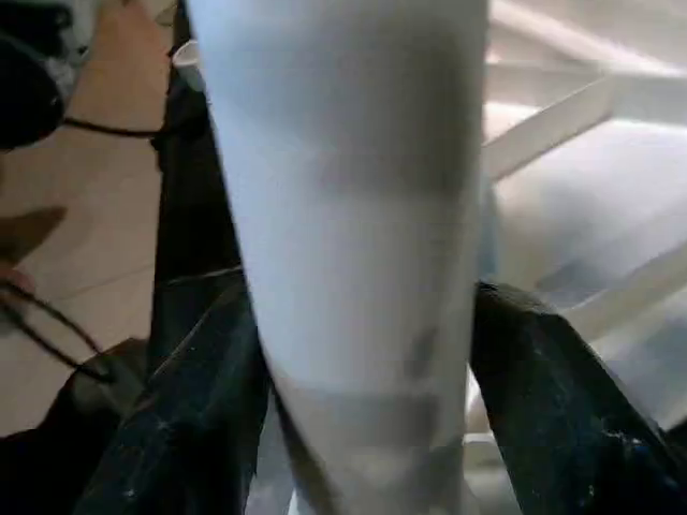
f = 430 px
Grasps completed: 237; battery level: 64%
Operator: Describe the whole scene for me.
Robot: A large, pale cylindrical object fills the middle of the view, with a dark gripper jaw on either side of it near the bottom. On the right is a shiny, light-coloured surface with raised strips, and on the left is a tan floor with dark cables. The picture is somewhat blurry.
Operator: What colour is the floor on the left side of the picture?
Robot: The floor is a beige or tan colour.
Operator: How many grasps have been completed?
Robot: 237 grasps
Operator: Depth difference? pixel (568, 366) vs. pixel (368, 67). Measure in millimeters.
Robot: Approximately 22mm.
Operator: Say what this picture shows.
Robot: It shows a close, blurry view of a pale cylinder between two dark gripper jaws, with a bright surface on one side and a floor with cables on the other.
